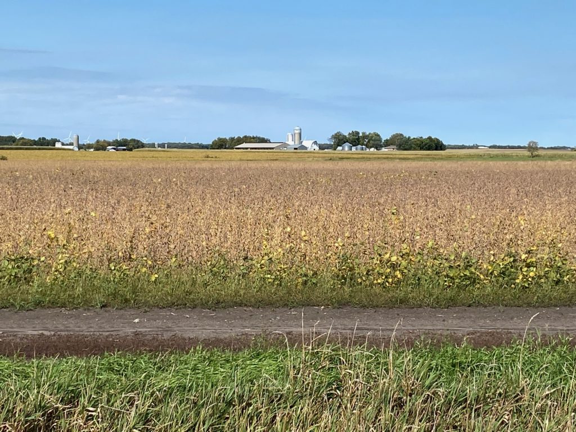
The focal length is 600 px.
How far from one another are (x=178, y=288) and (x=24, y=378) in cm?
381

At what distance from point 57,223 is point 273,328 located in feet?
23.5

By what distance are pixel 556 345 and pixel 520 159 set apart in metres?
76.3

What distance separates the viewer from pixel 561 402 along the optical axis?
4.69 m

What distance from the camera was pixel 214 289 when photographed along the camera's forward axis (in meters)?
8.80

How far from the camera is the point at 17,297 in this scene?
8344 mm

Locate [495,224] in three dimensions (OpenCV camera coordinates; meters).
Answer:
(4.31, 0.17, 12.51)

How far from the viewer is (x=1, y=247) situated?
10797mm

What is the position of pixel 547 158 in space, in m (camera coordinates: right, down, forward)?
(34.10, -7.50, 79.00)

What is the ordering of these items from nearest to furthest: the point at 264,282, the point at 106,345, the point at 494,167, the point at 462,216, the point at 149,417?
the point at 149,417, the point at 106,345, the point at 264,282, the point at 462,216, the point at 494,167

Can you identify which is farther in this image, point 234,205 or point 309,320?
point 234,205

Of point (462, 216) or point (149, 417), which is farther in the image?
point (462, 216)

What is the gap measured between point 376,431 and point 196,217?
9.47 meters

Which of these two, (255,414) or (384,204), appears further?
(384,204)

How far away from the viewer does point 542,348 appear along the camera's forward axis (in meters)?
6.10

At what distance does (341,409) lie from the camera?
14.9 feet

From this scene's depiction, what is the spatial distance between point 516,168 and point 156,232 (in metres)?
43.3

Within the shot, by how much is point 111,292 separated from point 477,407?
5653 millimetres

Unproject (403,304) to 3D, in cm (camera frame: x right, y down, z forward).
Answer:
(162, 124, 841)

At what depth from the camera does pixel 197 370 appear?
211 inches

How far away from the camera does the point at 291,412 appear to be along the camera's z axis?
4473 mm

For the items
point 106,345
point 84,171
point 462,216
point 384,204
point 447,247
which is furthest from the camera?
point 84,171

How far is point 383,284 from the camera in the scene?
9.45 meters
